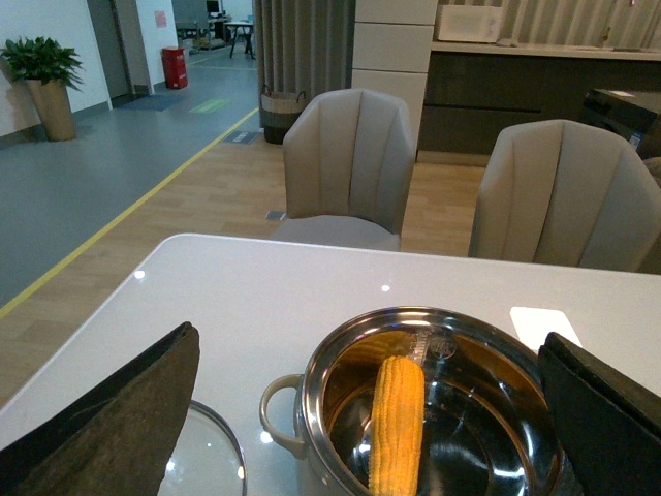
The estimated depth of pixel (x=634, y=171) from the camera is 108.0 cm.
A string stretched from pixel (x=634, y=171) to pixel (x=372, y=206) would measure 81.6 cm.
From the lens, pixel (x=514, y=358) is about 40.1 cm away.
